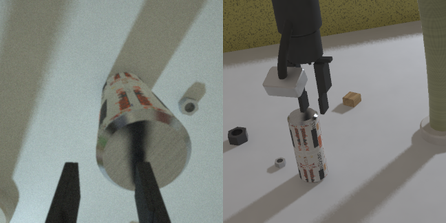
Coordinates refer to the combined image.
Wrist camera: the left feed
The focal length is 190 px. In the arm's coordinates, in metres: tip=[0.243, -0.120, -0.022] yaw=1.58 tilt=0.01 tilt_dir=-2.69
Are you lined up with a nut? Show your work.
Nut: at (191, 109)
Going straight down, the gripper lands at: (107, 174)
Offset right in the image ≈ 0.101 m
Offset up in the image ≈ -0.009 m (as if seen from straight overhead; perspective puts the point's pixel above the landing spot)
Image right, in the arm's axes = (cos(yaw), sin(yaw)) = (cos(1.58), sin(1.58)) = (-0.009, 1.000)
Image up, in the arm's axes = (-sin(yaw), cos(yaw)) = (-1.000, -0.009)
Move = offset right * image right + offset up * image up = 0.101 * (-0.009, 1.000) + (-0.009) * (-1.000, -0.009) = (0.008, 0.101) m
Target = tip + move = (0.243, -0.120) + (0.008, 0.101) = (0.251, -0.019) m
Distance to move = sqrt(0.008^2 + 0.101^2) = 0.101 m
Lined up (within 0.02 m)? 0.101 >= 0.02, so no
